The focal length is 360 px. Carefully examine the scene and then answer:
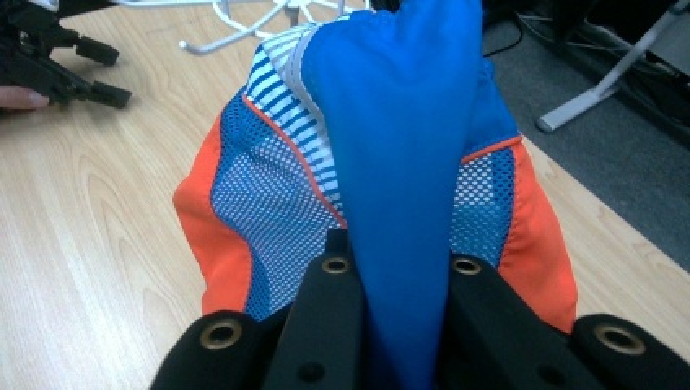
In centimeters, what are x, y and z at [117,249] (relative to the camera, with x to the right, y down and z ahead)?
(-21.6, 5.2, 33.5)

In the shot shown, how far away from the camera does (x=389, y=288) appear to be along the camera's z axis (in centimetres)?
7.2

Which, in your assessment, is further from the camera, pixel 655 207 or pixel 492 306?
pixel 655 207

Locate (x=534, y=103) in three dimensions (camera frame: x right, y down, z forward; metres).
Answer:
(0.784, -0.378, 1.451)

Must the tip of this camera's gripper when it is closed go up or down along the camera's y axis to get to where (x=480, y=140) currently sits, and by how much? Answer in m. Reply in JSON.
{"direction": "up", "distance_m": 0.021}

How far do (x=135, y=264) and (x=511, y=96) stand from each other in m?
1.509

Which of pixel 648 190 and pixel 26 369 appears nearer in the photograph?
pixel 26 369

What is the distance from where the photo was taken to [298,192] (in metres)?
0.105

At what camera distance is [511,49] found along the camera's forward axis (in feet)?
5.355

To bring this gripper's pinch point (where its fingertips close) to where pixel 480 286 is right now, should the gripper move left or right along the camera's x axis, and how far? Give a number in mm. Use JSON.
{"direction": "right", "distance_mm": 18}

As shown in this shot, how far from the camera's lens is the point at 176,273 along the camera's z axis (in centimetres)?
33.0

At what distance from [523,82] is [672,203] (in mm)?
703

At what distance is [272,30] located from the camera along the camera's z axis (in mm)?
530

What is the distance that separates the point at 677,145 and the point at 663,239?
508mm

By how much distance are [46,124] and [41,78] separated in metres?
0.073

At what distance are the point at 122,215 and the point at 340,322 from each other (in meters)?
0.368

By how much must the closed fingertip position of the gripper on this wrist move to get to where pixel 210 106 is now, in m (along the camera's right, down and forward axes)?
(-0.176, -0.117, 0.329)

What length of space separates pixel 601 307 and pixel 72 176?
56.5 cm

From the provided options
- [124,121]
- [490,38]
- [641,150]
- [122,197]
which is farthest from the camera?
[490,38]

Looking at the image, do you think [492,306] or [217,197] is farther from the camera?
[217,197]

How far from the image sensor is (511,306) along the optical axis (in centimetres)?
6.3

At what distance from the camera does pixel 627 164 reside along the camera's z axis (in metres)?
1.310

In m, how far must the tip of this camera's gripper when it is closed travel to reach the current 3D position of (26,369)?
0.334

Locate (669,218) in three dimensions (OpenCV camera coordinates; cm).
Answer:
(110.8, 8.2, 119.6)

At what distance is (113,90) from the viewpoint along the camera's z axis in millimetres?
399

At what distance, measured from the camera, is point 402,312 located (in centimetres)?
7.1

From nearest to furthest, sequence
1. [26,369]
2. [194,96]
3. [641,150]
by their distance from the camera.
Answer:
1. [26,369]
2. [194,96]
3. [641,150]
